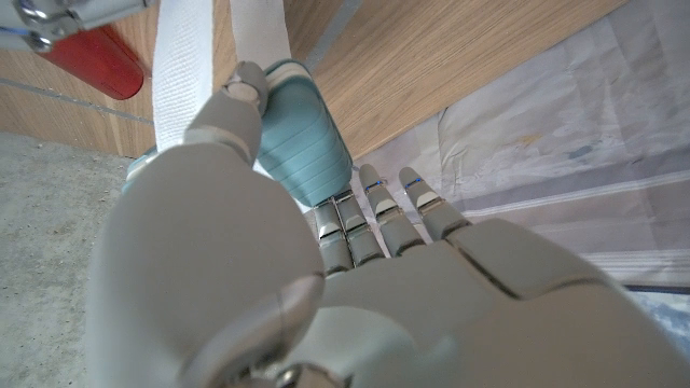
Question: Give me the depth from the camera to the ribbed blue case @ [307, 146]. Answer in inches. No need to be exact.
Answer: Its depth is about 5 inches.

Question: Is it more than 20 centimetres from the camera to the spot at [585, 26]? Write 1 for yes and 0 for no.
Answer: 1

